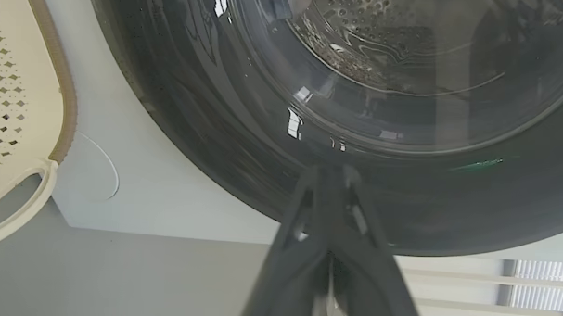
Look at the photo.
The surface at <167, 1> — depth?
=> 0.325 m
How far does the surface at <324, 130> lie from the point of view of this shot?
=> 0.385 m
What's the range from the camera to the surface at <57, 150>?
=> 0.434 m
Estimate the distance between the camera and the surface at <553, 203>.
=> 0.337 m
